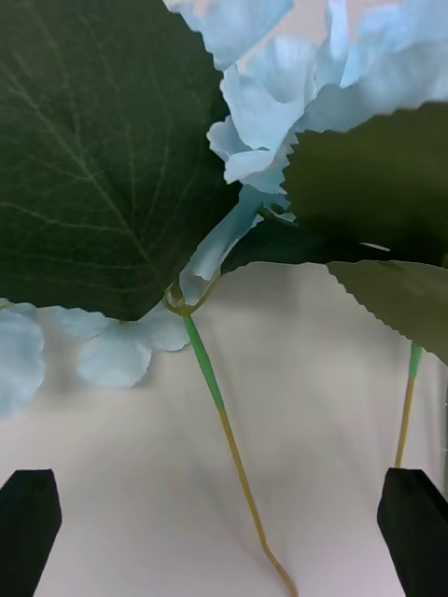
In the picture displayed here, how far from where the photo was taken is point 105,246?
101mm

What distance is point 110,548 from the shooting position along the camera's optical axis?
0.639 ft

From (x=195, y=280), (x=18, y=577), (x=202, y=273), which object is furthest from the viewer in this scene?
(x=195, y=280)

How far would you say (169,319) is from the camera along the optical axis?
181mm

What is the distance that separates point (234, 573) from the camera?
216 millimetres

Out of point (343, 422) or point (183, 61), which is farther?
point (343, 422)

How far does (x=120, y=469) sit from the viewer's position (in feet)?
0.619

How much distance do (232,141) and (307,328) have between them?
122mm

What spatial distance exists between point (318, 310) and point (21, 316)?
0.480 feet

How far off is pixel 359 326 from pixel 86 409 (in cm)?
15.2

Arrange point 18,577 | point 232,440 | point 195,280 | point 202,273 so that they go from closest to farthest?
1. point 18,577
2. point 202,273
3. point 195,280
4. point 232,440

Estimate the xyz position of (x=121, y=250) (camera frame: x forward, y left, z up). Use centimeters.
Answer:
(10.5, 2.9, 1.4)

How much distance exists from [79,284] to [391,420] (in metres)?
0.202

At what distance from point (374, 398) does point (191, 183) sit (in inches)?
6.92

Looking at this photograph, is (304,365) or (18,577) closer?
(18,577)

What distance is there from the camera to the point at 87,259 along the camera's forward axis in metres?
0.101

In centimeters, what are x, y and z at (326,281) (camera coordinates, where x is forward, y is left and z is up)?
(19.7, -5.6, 0.9)

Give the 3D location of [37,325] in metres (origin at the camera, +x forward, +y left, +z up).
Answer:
(0.165, 0.083, -0.012)

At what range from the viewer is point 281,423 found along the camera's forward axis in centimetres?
20.6

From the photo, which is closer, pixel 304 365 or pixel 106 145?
pixel 106 145

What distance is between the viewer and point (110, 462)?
18.7 centimetres

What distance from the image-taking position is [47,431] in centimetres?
17.7
